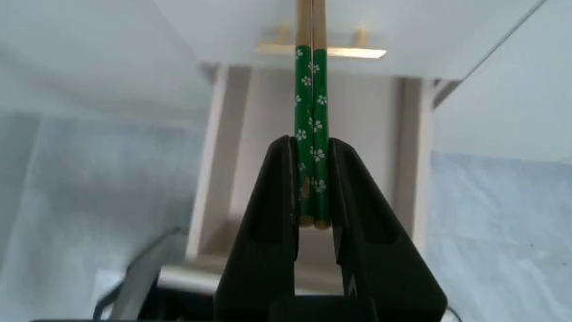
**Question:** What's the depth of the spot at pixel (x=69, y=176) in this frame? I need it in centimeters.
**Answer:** About 108.6 centimetres.

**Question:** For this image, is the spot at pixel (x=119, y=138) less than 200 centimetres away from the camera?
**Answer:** yes

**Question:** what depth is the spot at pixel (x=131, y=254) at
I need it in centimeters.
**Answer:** Somewhere near 103.3 centimetres.

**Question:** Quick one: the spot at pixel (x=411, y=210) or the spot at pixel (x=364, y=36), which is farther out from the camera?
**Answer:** The spot at pixel (x=411, y=210), I'd say.

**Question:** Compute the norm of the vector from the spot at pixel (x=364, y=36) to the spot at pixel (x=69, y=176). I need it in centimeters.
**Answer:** It's about 112.9 centimetres.

